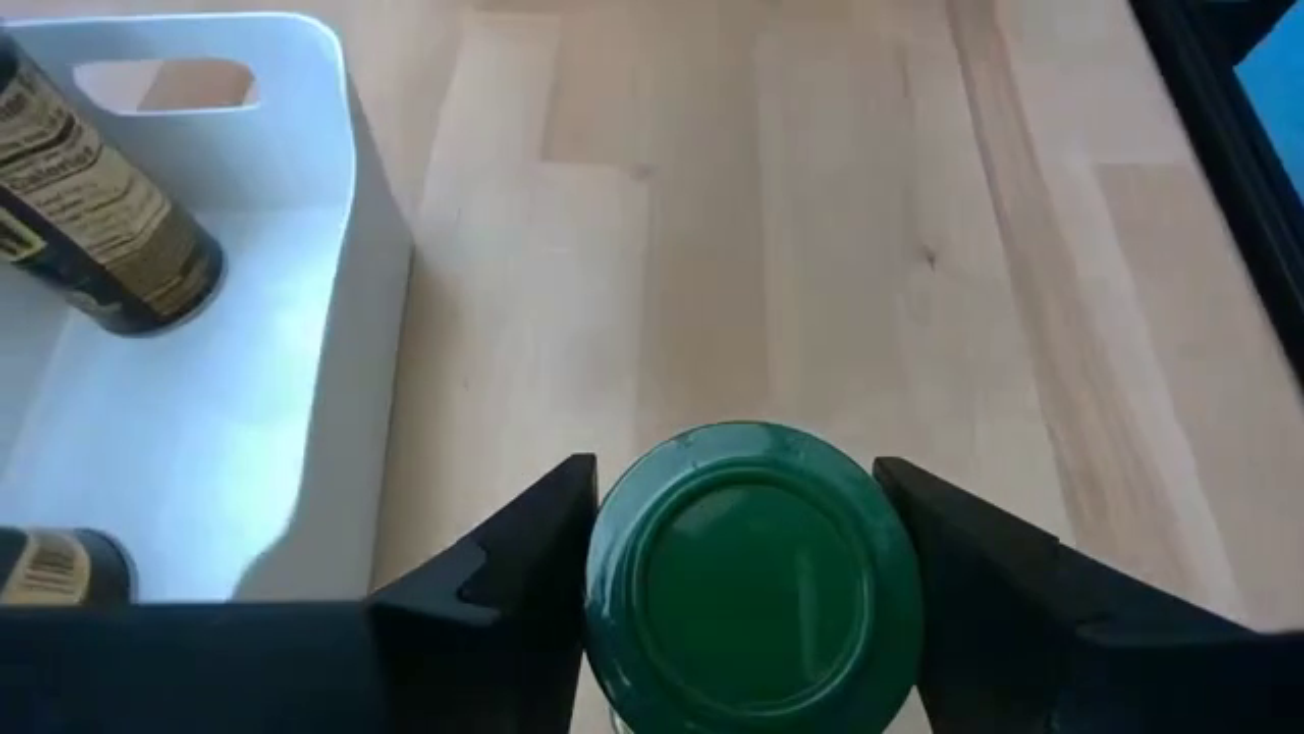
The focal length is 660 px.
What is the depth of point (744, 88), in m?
0.301
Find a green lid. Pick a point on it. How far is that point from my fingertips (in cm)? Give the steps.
Where the fingertips would meet: pixel (719, 489), depth ≈ 11.0 cm
Green lid: pixel (754, 612), depth ≈ 8.1 cm
Ahead = object depth - fingertip depth = 8.1 - 11.0 = -2.9 cm
Right of the fingertips ≈ 0.2 cm
Down from the fingertips ≈ 1.0 cm
Distance = √(ahead² + right² + down²) = √((-2.9)² + 0.2² + 1.0²) = 3.1 cm
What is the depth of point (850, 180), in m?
0.276
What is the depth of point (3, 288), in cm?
22.2
